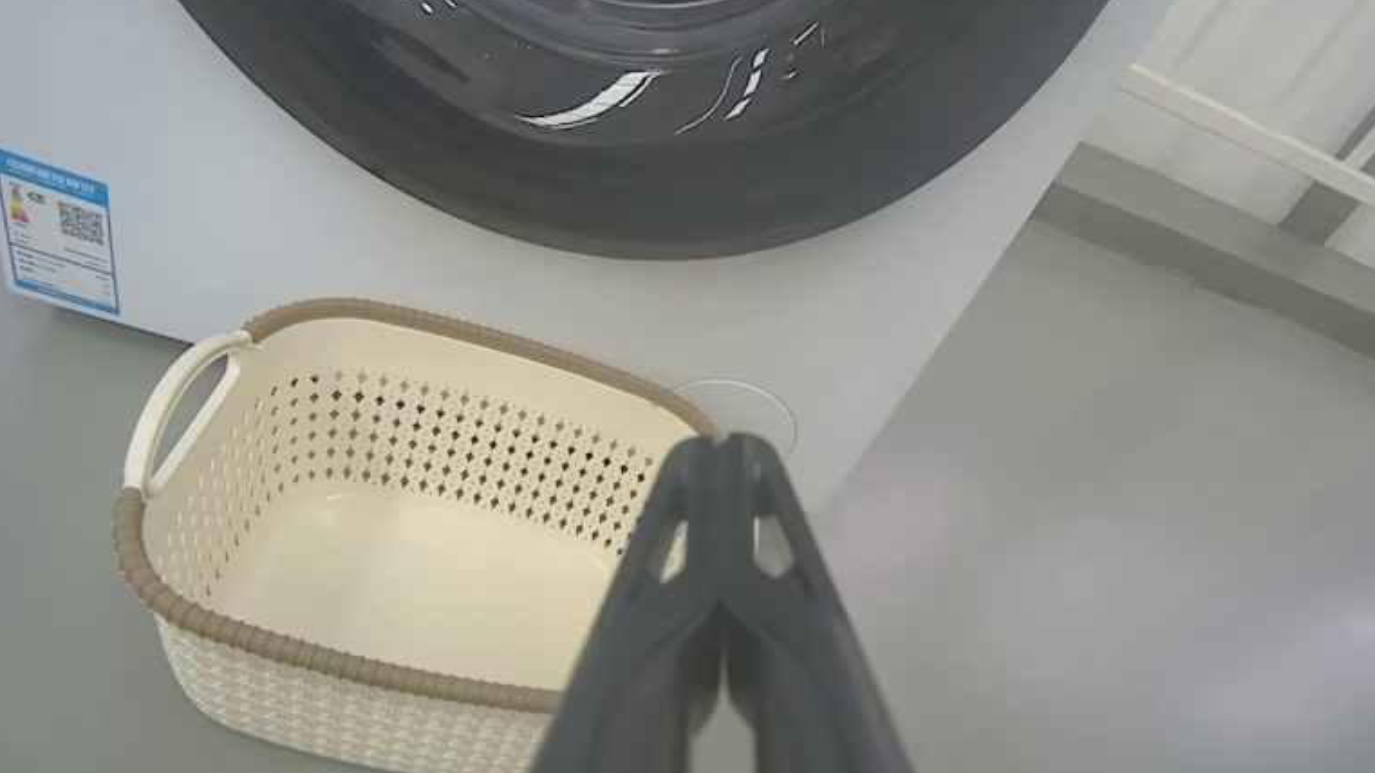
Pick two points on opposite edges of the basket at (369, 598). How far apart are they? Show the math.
Actual span ≈ 23.6 cm
Opposite edges: (321, 754), (457, 321)
Span in pixels = √((457 − 321)² + (754 − 321)²) = 454 px
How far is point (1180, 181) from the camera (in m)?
1.559
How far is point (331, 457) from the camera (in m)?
0.561
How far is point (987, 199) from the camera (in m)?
0.506
